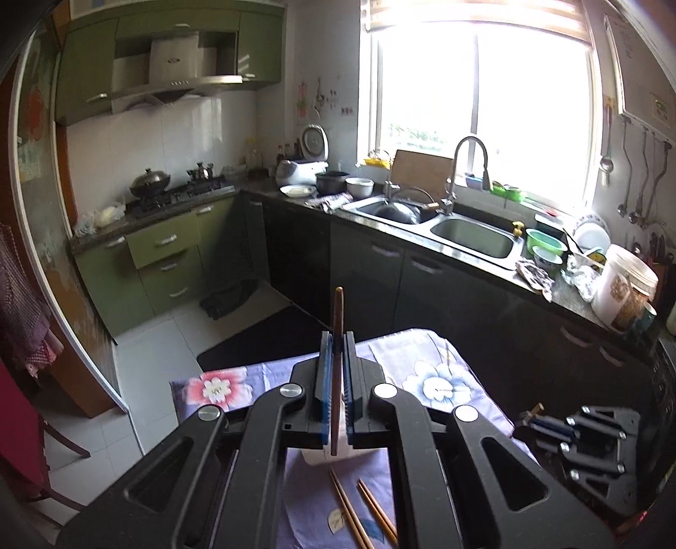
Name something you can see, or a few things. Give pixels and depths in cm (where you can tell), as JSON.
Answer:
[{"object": "floral cloth", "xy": [439, 380], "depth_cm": 49.7}, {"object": "chopstick", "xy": [336, 363]}]

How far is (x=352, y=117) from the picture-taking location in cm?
148.8

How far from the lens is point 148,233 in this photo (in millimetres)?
1235

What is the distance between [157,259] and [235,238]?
2.050ft

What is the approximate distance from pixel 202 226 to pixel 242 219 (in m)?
0.32

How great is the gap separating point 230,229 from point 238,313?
24.13 inches

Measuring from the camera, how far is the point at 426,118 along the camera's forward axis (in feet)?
4.24

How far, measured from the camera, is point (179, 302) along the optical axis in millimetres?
1662

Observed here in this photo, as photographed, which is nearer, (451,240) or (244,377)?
(244,377)

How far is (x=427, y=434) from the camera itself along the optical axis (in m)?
0.06

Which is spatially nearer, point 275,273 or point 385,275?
point 385,275

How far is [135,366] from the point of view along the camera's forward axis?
4.086ft

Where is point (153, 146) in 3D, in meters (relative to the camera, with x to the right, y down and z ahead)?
(-1.430, -1.019, 1.474)

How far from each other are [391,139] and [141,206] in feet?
5.86

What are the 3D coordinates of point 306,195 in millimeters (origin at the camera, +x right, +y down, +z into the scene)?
(-160, -452, 1397)

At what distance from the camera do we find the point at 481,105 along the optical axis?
39.70 inches

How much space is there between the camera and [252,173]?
2140mm

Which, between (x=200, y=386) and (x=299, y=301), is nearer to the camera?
(x=200, y=386)
